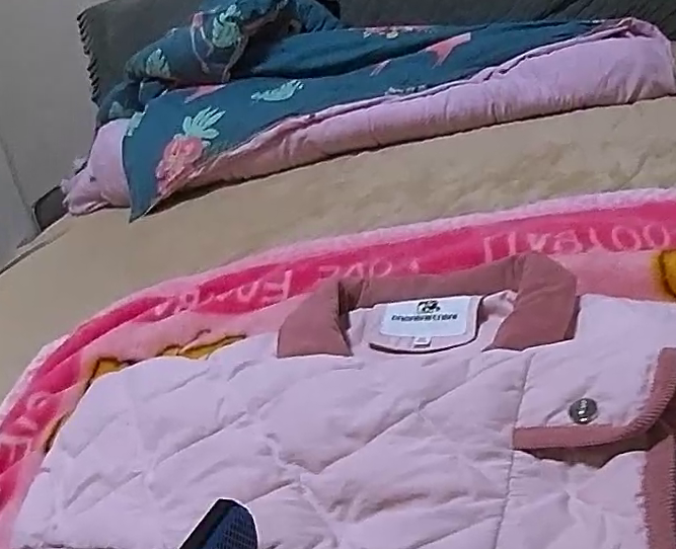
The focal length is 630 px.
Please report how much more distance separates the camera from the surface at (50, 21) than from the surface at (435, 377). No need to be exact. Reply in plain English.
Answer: From the camera, the surface at (50, 21) is more distant than the surface at (435, 377) by 201 centimeters.
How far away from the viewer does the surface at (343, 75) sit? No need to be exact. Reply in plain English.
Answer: The camera is separated from the surface at (343, 75) by 133 centimeters.
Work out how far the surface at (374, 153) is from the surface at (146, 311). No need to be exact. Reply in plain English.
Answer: Measured in 3D, the distance from the surface at (374, 153) to the surface at (146, 311) is 63 centimeters.
